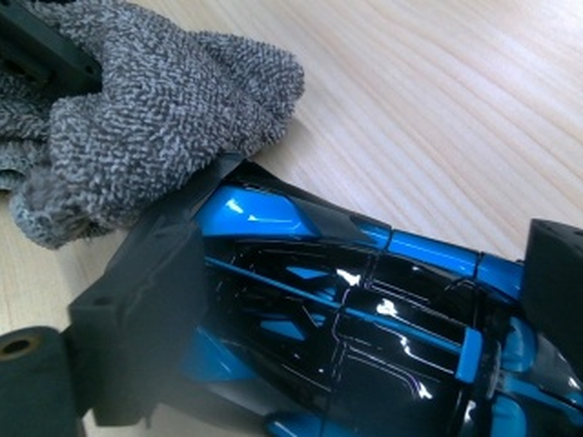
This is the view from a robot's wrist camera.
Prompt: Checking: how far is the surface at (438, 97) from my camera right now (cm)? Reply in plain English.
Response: In this image, the depth of the surface at (438, 97) is roughly 16.4 cm.

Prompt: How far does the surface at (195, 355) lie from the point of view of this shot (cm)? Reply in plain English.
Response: The camera sees the surface at (195, 355) at a depth of 8.7 cm.

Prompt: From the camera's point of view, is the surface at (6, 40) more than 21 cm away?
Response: No.

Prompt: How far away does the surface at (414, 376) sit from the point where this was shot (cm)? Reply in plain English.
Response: In camera coordinates, the surface at (414, 376) has a depth of 8.3 cm.

